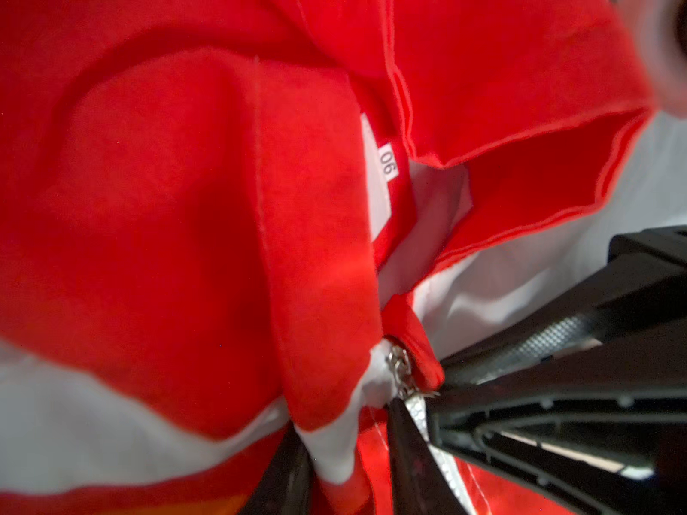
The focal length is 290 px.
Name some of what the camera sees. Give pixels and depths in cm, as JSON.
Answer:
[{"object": "metal slider", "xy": [399, 370], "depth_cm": 9.0}]

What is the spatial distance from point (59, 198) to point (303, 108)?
57 mm

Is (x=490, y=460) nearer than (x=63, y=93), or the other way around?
(x=63, y=93)

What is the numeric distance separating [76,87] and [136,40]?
0.015m

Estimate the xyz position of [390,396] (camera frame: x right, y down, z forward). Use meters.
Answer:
(0.015, 0.040, 0.088)

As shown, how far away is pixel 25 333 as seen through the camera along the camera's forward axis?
70 mm

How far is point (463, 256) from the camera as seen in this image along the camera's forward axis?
9.4 cm

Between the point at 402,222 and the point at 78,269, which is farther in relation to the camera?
the point at 402,222

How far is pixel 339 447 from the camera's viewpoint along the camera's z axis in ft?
0.251

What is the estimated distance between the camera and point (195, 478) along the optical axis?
0.084 m

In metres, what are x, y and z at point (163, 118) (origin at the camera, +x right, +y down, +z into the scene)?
(-0.041, -0.030, 0.067)

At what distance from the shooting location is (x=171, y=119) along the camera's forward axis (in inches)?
2.66

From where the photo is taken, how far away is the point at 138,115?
0.065m

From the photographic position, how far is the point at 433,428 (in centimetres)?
8.9

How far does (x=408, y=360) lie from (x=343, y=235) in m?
0.043

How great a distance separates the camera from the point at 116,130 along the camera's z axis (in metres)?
0.065

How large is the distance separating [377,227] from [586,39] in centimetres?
5.9
